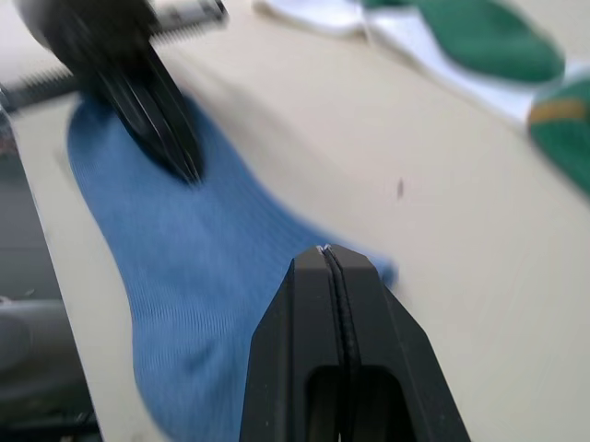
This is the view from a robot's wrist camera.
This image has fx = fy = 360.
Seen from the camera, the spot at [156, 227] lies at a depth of 16.8 centimetres.
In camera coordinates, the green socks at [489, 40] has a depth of 24.9 centimetres.
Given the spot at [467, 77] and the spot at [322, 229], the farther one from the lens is the spot at [467, 77].
